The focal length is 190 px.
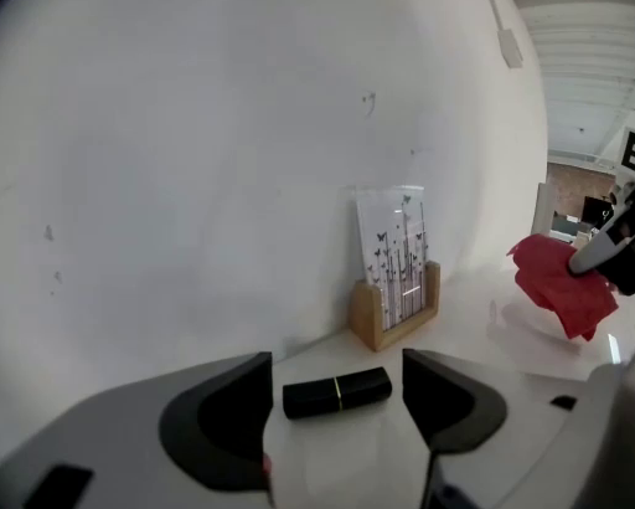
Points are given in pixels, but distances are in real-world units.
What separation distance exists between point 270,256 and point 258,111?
9.4cm

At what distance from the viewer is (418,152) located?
0.16 m

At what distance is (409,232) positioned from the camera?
0.550ft

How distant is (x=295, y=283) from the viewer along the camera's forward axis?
13.9 cm

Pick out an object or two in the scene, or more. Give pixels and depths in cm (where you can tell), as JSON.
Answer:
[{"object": "small black tube", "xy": [336, 392], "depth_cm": 10.1}, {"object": "cloth", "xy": [562, 283]}]

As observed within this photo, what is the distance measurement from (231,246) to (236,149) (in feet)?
0.19

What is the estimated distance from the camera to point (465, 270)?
0.871ft

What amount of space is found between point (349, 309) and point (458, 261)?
0.681 feet

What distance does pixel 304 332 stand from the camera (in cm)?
15.3

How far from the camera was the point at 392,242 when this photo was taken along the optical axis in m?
0.16

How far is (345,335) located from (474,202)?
284 millimetres

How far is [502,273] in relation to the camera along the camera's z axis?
0.864ft

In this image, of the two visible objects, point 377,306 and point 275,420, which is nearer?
point 275,420

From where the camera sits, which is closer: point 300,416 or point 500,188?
point 300,416

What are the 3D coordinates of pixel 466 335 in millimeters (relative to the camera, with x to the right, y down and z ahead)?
(155, 84, 149)

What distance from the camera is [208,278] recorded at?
11.2 cm

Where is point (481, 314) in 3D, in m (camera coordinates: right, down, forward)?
(0.201, 0.073, 0.173)

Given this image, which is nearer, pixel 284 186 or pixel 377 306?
pixel 284 186
